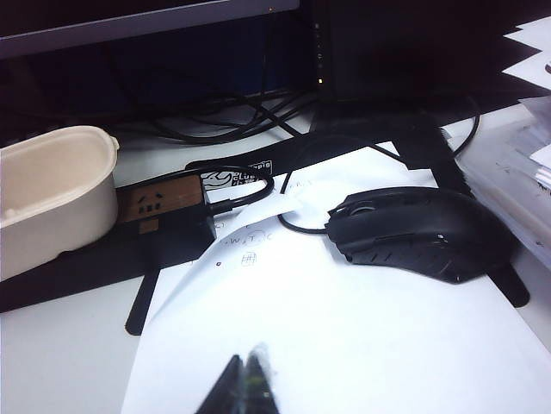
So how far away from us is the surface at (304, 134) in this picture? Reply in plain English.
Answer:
It's about 39.7cm away.
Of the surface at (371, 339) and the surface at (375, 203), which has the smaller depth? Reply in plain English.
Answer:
the surface at (371, 339)
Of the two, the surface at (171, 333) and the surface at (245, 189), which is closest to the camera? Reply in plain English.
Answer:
The surface at (171, 333).
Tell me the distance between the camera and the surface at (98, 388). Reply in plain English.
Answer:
22.4cm, roughly.
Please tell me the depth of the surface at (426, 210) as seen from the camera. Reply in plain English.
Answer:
24.7cm.
